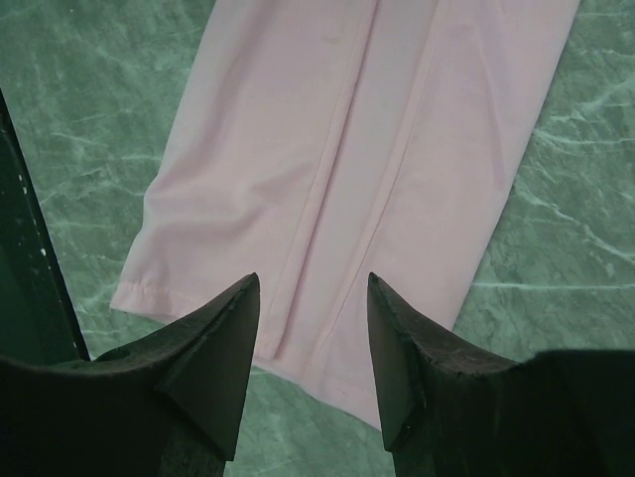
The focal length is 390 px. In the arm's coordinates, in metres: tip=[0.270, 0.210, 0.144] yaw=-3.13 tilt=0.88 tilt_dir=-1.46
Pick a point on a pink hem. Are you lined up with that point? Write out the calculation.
Pink hem: at (326, 298)
Going straight down, the gripper lands at: (342, 262)
Error right in the image ≈ -0.011 m
Error up in the image ≈ -0.027 m
Image right, in the arm's axes = (cos(yaw), sin(yaw)) = (cos(-3.13), sin(-3.13)) = (-1.000, -0.012)
Image up, in the arm's axes = (-sin(yaw), cos(yaw)) = (0.012, -1.000)
Move = error right * image right + error up * image up = -0.011 * (-1.000, -0.012) + (-0.027) * (0.012, -1.000) = (0.011, 0.027) m
New position = tip + move = (0.270, 0.210) + (0.011, 0.027) = (0.281, 0.237) m
Distance to move = sqrt(0.011^2 + 0.027^2) = 0.029 m
Lined up (within 0.02 m)? 0.029 >= 0.02, so no
